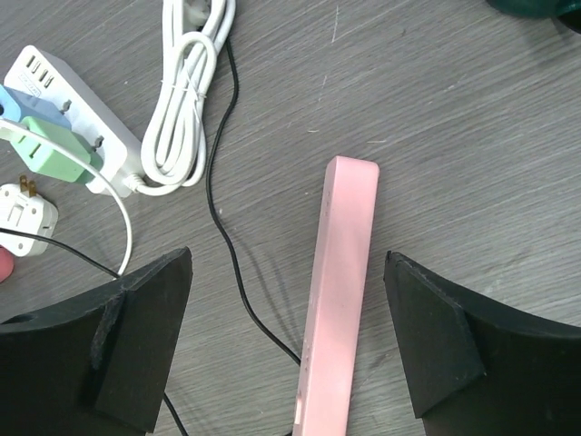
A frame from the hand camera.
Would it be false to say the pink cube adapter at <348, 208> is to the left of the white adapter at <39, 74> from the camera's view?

Yes

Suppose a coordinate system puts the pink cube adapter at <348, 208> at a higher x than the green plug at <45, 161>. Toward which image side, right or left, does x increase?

Right

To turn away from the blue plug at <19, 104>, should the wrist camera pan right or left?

Right

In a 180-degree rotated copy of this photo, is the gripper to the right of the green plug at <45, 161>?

No

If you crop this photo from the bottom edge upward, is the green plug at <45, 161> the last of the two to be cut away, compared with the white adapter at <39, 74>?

No

